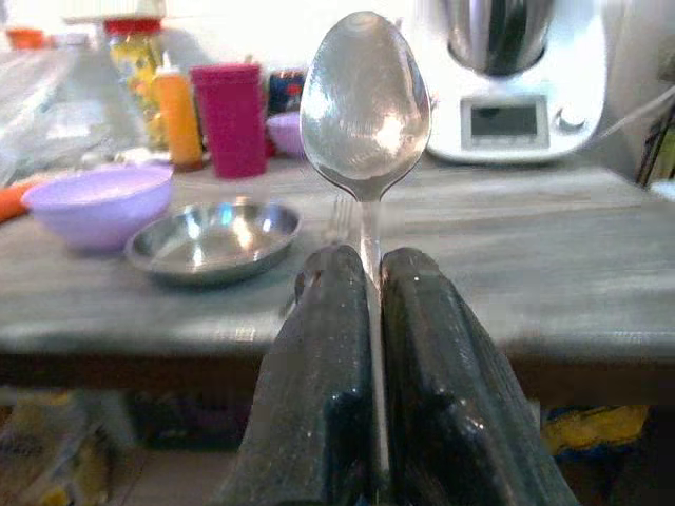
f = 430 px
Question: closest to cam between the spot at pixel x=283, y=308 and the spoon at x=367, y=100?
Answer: the spoon at x=367, y=100

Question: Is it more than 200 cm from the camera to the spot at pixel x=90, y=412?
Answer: nope

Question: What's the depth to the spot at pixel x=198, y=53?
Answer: 86.3 cm

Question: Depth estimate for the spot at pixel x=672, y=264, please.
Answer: 34.3 cm

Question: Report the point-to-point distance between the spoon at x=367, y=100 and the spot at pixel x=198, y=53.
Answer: 86.6 cm

